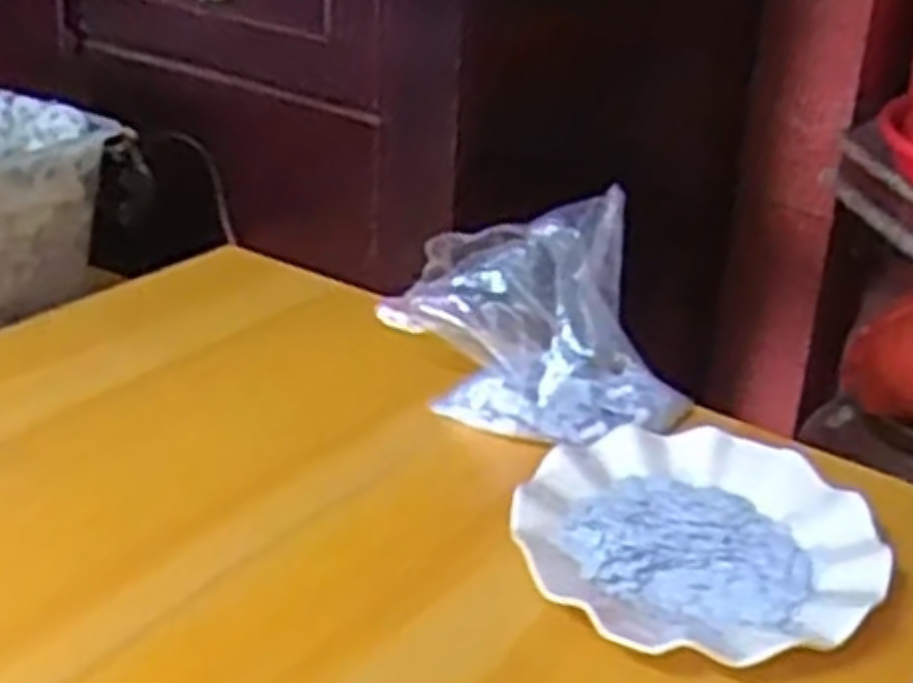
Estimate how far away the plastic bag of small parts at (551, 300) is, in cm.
73.7
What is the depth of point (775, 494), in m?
0.619
